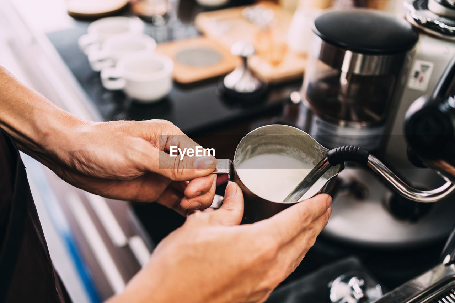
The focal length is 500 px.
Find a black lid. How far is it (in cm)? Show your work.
Position in the image: (365, 31)
Edges: (315, 24), (417, 38)
Apparent span = √((417 - 315)² + (38 - 24)²) = 103 px
Real span ≈ 11.8 cm
Depth = focal length × real span / apparent span = 500 × 11.8 / 103 = 57.3 cm
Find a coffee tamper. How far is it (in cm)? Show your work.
Position in the image: (242, 76)
Edges: (241, 40), (243, 99)
Apparent span = √((243 - 241)² + (99 - 40)²) = 59 px
Real span ≈ 9.6 cm
Depth = focal length × real span / apparent span = 500 × 9.6 / 59 = 81.4 cm
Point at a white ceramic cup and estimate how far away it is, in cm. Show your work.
Position in the image: (140, 76)
Edges: (101, 77), (171, 75)
Apparent span = √((171 - 101)² + (77 - 75)²) = 70 px
Real span ≈ 11.1 cm
Depth = focal length × real span / apparent span = 500 × 11.1 / 70 = 79.3 cm
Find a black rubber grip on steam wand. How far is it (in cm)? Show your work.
Position in the image: (348, 155)
Edges: (327, 155), (369, 154)
Apparent span = √((369 - 327)² + (155 - 154)²) = 42 px
Real span ≈ 3.8 cm
Depth = focal length × real span / apparent span = 500 × 3.8 / 42 = 45.2 cm
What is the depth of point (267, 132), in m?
0.499
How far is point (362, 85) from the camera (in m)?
0.608
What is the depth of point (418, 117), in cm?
44.5
